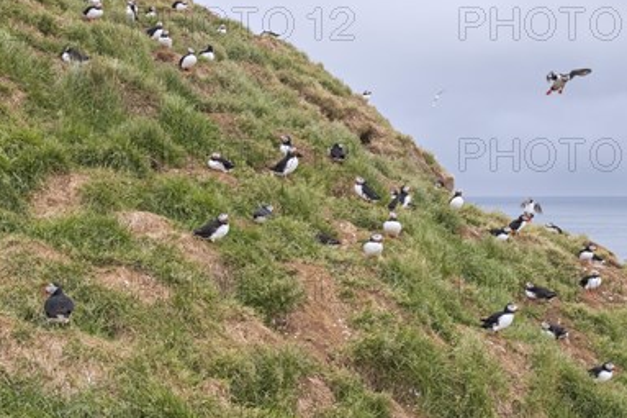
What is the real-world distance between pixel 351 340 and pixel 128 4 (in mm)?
13263

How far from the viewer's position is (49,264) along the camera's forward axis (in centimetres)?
989

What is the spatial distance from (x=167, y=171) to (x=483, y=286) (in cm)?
626

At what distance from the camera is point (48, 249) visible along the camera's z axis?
10.2m

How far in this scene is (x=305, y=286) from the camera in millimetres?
11857

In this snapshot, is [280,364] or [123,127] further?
[123,127]

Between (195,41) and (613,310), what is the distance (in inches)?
469

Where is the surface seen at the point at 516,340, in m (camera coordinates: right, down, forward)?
(3.27, 2.11, 13.75)

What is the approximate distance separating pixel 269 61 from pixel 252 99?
5.17 metres

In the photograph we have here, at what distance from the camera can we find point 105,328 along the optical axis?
9.39 meters

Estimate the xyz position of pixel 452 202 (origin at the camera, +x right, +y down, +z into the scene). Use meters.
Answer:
(3.21, -0.15, 19.62)

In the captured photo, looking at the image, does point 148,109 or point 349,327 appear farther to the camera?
point 148,109

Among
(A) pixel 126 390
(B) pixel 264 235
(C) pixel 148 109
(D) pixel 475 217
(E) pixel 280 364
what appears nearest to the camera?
(A) pixel 126 390

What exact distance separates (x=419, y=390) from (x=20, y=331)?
5201mm

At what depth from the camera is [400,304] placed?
41.1ft

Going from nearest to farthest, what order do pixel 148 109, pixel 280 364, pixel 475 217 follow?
pixel 280 364 → pixel 148 109 → pixel 475 217

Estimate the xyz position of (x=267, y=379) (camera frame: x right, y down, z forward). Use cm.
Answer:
(-52, 193, 962)

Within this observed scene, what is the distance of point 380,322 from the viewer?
1165 cm

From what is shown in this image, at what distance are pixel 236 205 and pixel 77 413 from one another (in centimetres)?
645

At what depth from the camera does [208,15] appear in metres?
25.3

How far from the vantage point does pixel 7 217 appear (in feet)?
35.6

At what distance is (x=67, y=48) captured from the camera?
52.5ft

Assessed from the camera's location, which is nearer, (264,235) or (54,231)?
(54,231)
